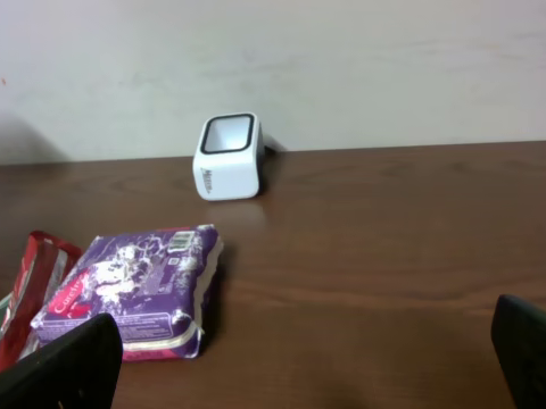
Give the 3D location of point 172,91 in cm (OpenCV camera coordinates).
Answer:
(-16.9, -19.1, 63.2)

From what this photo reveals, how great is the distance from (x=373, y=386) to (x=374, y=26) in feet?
1.498

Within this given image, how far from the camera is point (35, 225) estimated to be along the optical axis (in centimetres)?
55.1

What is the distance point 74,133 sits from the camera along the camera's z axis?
2.395 ft

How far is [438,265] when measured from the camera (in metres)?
0.341

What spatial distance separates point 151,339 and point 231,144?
0.982 ft

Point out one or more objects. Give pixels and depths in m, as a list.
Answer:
- white scanner (229,156): 0.493 m

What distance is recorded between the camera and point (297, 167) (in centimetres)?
57.7

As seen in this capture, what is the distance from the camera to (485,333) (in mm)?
271

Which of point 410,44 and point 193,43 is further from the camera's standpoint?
point 193,43

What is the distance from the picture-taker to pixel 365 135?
590mm

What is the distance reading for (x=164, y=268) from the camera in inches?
12.47

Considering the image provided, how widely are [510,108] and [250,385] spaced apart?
0.512 m

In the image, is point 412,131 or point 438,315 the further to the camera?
point 412,131

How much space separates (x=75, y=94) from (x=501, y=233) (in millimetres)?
708

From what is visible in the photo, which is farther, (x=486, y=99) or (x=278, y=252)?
(x=486, y=99)

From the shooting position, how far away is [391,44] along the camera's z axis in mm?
509

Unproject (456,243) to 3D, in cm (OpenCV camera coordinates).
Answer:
(18.7, 4.0, 36.3)
